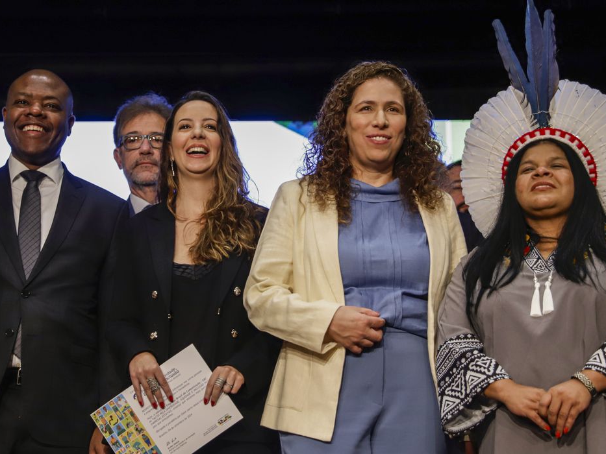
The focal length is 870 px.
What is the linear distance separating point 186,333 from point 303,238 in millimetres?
559

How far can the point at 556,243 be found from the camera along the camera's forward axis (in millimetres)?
2812

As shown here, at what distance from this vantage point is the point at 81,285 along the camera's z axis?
3.46m

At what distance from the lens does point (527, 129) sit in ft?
9.68

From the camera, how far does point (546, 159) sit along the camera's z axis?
2.84 meters

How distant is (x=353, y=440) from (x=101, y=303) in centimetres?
131

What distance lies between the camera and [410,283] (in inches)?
114

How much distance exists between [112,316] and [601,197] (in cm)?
180

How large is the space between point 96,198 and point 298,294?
121 cm

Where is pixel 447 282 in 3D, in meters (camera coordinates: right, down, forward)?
(0.49, 0.19, 2.96)

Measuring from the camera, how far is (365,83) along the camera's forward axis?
3209 millimetres

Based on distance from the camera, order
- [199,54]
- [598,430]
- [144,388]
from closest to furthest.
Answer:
[598,430] < [144,388] < [199,54]

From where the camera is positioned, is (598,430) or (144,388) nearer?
(598,430)

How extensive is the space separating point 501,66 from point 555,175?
3.73 meters

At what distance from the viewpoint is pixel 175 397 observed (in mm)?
3009

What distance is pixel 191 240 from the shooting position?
3333 millimetres

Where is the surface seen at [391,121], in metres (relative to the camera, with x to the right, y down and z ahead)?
(0.32, -0.38, 3.12)

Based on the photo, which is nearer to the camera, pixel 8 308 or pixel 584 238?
pixel 584 238

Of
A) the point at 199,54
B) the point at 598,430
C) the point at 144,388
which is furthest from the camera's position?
the point at 199,54

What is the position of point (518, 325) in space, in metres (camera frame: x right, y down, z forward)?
(0.66, 0.30, 2.66)

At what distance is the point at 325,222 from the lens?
9.80ft

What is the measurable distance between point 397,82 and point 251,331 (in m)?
1.07
